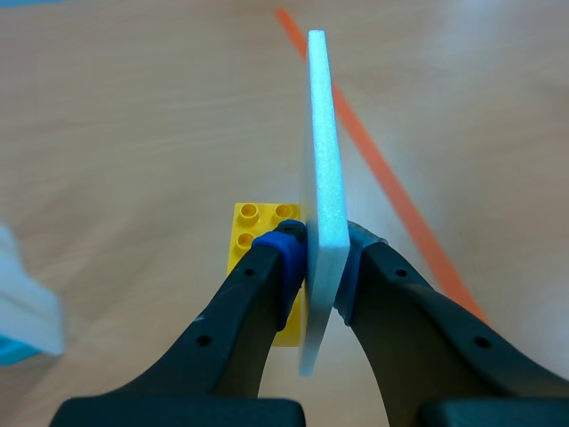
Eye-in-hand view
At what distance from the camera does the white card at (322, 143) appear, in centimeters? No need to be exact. 9 cm.
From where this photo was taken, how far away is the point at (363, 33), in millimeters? 461 mm.
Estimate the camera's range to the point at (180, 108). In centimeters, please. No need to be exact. 37 cm.
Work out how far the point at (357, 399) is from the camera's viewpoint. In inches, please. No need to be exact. 9 in.
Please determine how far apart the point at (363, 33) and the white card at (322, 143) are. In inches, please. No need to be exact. 17 in.
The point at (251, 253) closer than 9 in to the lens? Yep.
